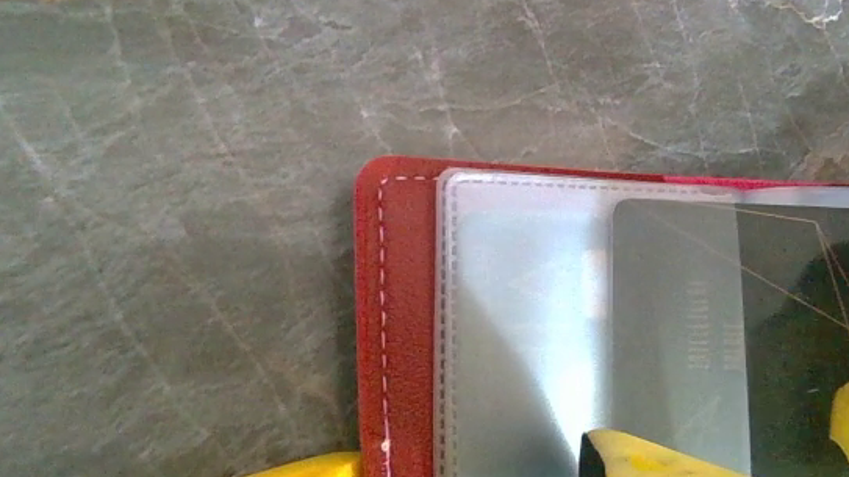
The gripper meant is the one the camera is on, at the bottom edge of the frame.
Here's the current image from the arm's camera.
how to center the jaws on the red cover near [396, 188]? left or right, up or down, how much
Reply in plain English. 0.01 meters to the left and 0.04 meters up, then it's aligned.
